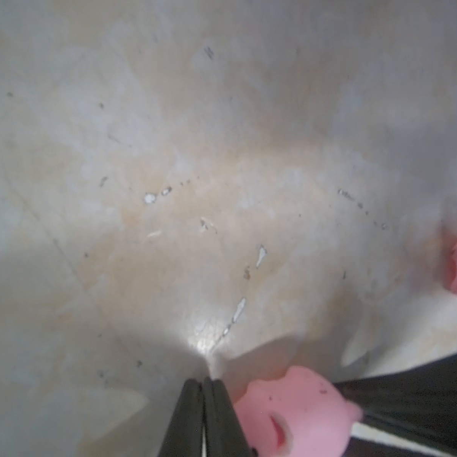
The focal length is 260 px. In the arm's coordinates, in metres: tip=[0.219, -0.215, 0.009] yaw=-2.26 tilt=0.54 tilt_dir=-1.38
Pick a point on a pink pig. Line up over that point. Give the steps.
Pink pig: pixel (295, 414)
Spot straight below the gripper: (194, 383)
Error right in the image ≈ 0.023 m
Error up in the image ≈ 0.000 m
Image right, in the arm's axes = (cos(yaw), sin(yaw)) = (cos(-2.26), sin(-2.26)) = (-0.636, -0.772)
Image up, in the arm's axes = (-sin(yaw), cos(yaw)) = (0.772, -0.636)
Move = error right * image right + error up * image up = 0.023 * (-0.636, -0.772) + 0.000 * (0.772, -0.636) = (-0.015, -0.018) m
Goal = tip + move = (0.219, -0.215) + (-0.015, -0.018) = (0.204, -0.233) m
Distance to move = sqrt((-0.015)^2 + (-0.018)^2) = 0.023 m
Lined up before the move (within 0.02 m)? 0.023 >= 0.02, so no
